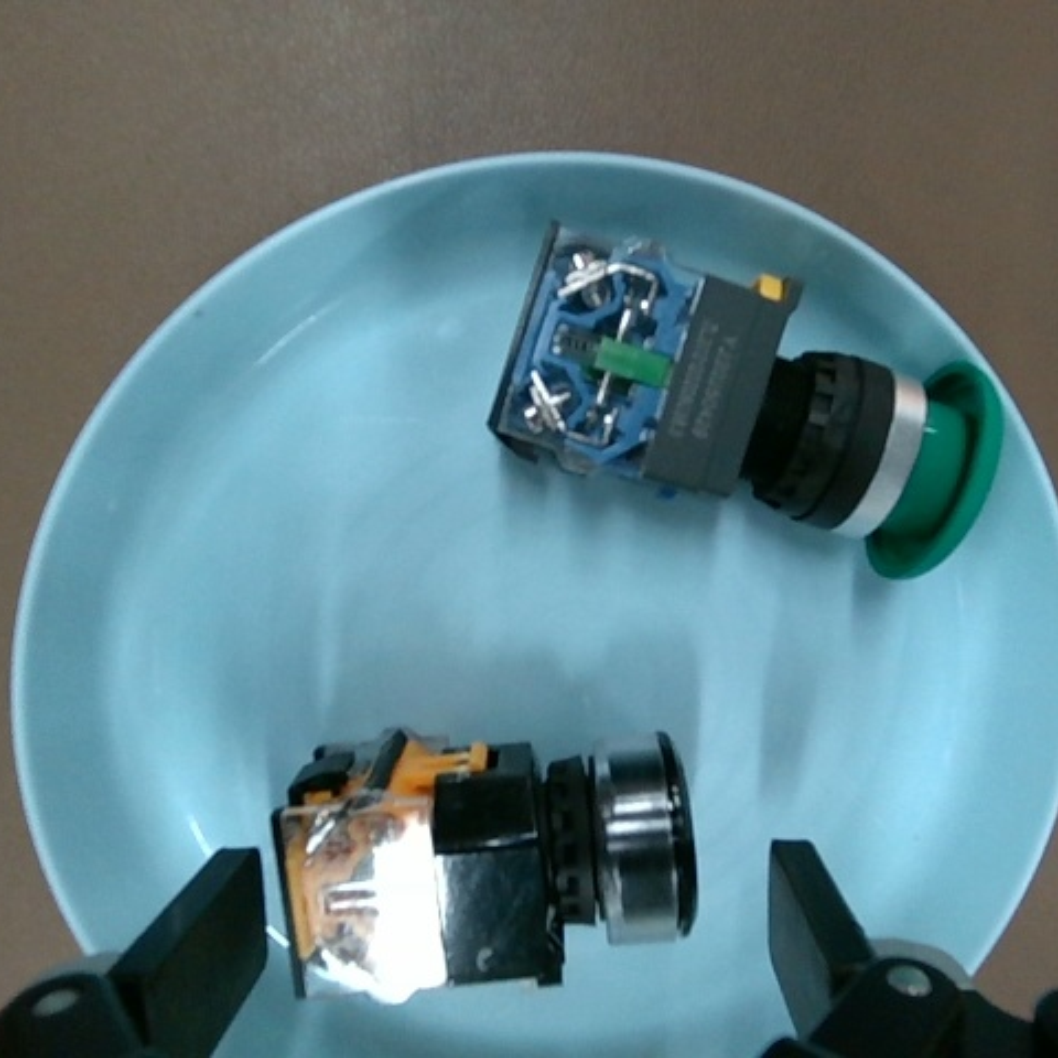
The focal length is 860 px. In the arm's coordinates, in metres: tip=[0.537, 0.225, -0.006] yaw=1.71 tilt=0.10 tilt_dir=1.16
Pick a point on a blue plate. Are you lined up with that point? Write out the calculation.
Blue plate: pixel (197, 554)
Spot straight below the gripper: (522, 861)
Gap right in the picture ≈ -0.056 m
Gap up in the picture ≈ 0.061 m
Picture right, in the arm's axes = (cos(yaw), sin(yaw)) = (cos(1.71), sin(1.71)) = (-0.139, 0.990)
Picture up, in the arm's axes = (-sin(yaw), cos(yaw)) = (-0.990, -0.139)
Move = gap right × picture right + gap up × picture up = -0.056 × (-0.139, 0.990) + 0.061 × (-0.990, -0.139) = (-0.053, -0.064) m
Target = tip + move = (0.537, 0.225) + (-0.053, -0.064) = (0.484, 0.161) m
Distance to move = √((-0.053)² + (-0.064)²) = 0.083 m
Lined up (within 0.02 m)? 0.083 ≥ 0.02, so no
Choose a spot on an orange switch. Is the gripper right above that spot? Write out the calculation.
Orange switch: pixel (470, 867)
Spot straight below the gripper: (522, 861)
Gap right in the picture ≈ -0.008 m
Gap up in the picture ≈ 0.016 m
Picture right, in the arm's axes = (cos(yaw), sin(yaw)) = (cos(1.71), sin(1.71)) = (-0.139, 0.990)
Picture up, in the arm's axes = (-sin(yaw), cos(yaw)) = (-0.990, -0.139)
Move = gap right × picture right + gap up × picture up = -0.008 × (-0.139, 0.990) + 0.016 × (-0.990, -0.139) = (-0.015, -0.010) m
Target = tip + move = (0.537, 0.225) + (-0.015, -0.010) = (0.522, 0.215) m
Distance to move = √((-0.015)² + (-0.010)²) = 0.018 m
Lined up (within 0.02 m)? 0.018 < 0.02, so yes
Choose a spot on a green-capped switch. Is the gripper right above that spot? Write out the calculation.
Green-capped switch: pixel (713, 406)
Spot straight below the gripper: (522, 861)
Gap right in the picture ≈ 0.031 m
Gap up in the picture ≈ 0.086 m
Picture right, in the arm's axes = (cos(yaw), sin(yaw)) = (cos(1.71), sin(1.71)) = (-0.139, 0.990)
Picture up, in the arm's axes = (-sin(yaw), cos(yaw)) = (-0.990, -0.139)
Move = gap right × picture right + gap up × picture up = 0.031 × (-0.139, 0.990) + 0.086 × (-0.990, -0.139) = (-0.089, 0.019) m
Target = tip + move = (0.537, 0.225) + (-0.089, 0.019) = (0.448, 0.244) m
Distance to move = √((-0.089)² + 0.019²) = 0.091 m
Lined up (within 0.02 m)? 0.091 ≥ 0.02, so no
